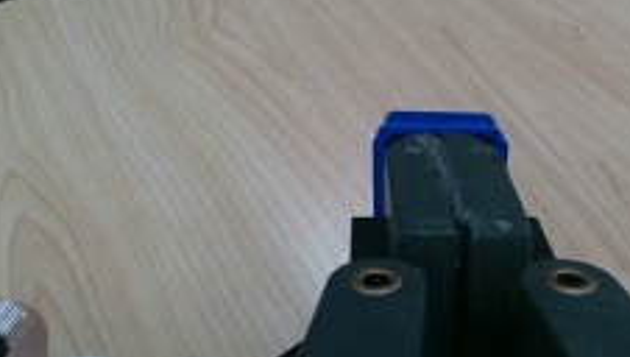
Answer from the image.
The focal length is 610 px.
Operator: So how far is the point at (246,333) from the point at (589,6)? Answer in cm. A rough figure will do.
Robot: approximately 26 cm
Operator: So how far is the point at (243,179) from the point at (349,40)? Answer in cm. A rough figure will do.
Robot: approximately 11 cm
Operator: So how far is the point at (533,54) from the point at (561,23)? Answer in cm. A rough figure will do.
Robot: approximately 3 cm
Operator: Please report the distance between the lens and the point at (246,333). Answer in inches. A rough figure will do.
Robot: approximately 9 in
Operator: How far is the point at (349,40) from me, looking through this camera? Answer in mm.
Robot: approximately 325 mm
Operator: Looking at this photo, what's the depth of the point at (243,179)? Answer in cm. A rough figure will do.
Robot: approximately 27 cm
